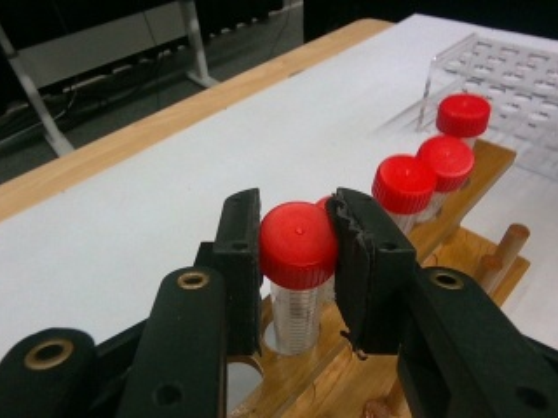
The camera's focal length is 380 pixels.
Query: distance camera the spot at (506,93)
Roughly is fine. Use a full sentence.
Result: In this image, the depth of the spot at (506,93) is roughly 31 centimeters.
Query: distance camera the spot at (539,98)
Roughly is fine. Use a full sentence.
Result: In this image, the depth of the spot at (539,98) is roughly 29 centimeters.
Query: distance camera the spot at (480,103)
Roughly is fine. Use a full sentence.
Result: In this image, the depth of the spot at (480,103) is roughly 17 centimeters.
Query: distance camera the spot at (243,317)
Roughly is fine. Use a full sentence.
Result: In this image, the depth of the spot at (243,317) is roughly 8 centimeters.
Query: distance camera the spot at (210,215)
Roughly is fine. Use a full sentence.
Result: In this image, the depth of the spot at (210,215) is roughly 32 centimeters.
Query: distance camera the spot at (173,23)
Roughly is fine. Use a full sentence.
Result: In this image, the depth of the spot at (173,23) is roughly 167 centimeters.
